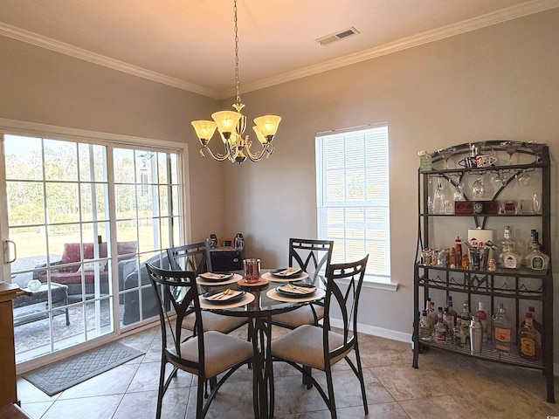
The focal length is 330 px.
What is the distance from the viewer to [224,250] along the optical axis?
4.06 metres

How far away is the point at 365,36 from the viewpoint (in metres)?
2.99

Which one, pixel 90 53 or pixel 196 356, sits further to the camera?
pixel 90 53

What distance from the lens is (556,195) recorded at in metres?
2.52

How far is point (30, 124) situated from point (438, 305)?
392 centimetres

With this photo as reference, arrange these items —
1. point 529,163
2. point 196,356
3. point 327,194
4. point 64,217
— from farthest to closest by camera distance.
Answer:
point 327,194
point 64,217
point 529,163
point 196,356

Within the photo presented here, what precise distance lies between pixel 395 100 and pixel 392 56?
43 cm

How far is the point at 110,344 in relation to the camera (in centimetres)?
333

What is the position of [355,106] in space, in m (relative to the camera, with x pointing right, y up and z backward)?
(0.79, 1.07, -3.43)

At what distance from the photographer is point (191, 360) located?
6.58 ft

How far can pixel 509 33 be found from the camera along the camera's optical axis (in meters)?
2.66

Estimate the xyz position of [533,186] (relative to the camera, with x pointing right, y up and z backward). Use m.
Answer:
(1.97, 0.18, -2.58)

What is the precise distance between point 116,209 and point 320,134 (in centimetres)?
233

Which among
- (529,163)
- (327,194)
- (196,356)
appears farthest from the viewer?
(327,194)

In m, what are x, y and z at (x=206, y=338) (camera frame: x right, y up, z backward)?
(-0.50, -0.89, -2.30)

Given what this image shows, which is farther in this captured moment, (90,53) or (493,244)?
(90,53)

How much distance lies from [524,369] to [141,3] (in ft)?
13.4

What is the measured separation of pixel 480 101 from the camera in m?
2.79

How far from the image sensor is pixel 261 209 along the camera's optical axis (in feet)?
13.9

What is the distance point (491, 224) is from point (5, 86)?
414 centimetres

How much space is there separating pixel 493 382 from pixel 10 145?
4.28 m

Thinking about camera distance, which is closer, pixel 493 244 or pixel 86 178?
pixel 493 244

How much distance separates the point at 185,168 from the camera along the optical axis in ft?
13.6
